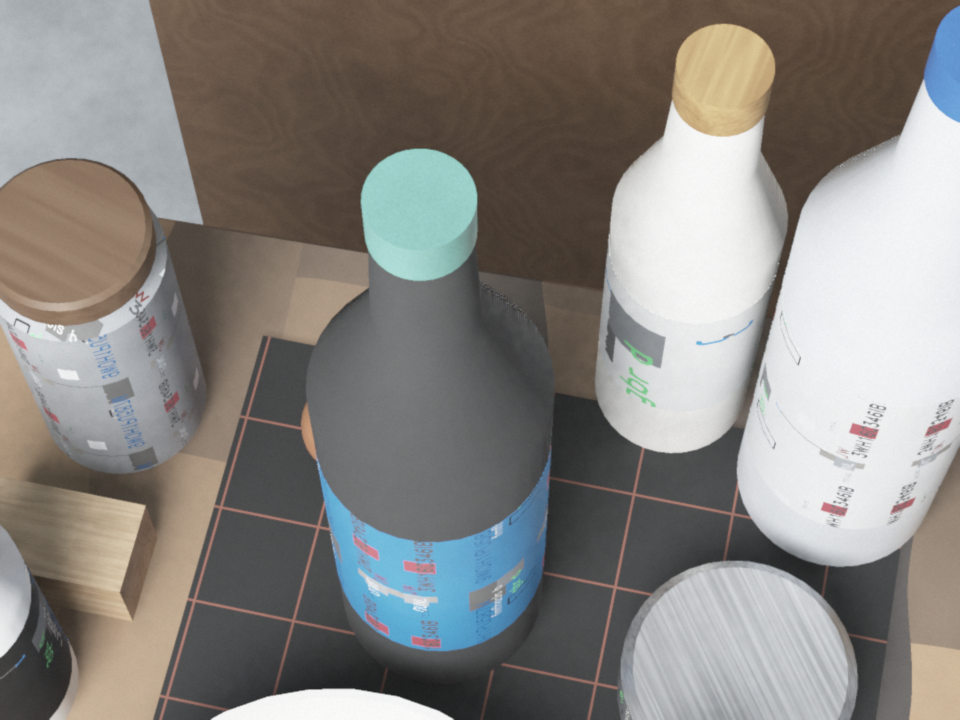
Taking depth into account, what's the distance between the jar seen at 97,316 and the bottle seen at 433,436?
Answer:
Approximately 0.160 m
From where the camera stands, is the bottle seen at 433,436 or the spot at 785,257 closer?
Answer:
The bottle seen at 433,436
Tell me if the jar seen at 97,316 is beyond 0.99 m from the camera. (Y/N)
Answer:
N
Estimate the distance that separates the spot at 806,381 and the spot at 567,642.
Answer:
Approximately 0.163 m
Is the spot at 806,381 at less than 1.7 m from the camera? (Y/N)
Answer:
Y
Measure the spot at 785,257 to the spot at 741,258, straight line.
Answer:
Approximately 0.780 m
